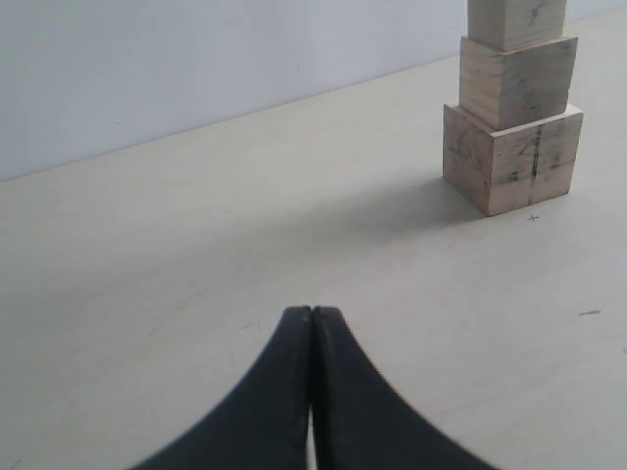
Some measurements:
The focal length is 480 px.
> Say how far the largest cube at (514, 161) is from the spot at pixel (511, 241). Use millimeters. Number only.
65
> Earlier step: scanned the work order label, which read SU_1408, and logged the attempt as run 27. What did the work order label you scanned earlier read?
SU_1408
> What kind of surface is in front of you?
It is a flat, pale beige surface with a few small dark marks on it, next to a plain light wall.
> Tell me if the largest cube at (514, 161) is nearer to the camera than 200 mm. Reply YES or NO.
NO
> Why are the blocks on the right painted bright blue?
The blocks on the right aren't blue; they have a plain, light wood colour.
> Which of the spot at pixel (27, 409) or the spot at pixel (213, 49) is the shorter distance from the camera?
spot at pixel (27, 409)
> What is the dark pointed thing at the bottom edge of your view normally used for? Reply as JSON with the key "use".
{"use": "gripping and holding objects"}
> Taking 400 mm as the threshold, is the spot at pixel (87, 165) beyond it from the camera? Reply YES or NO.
YES
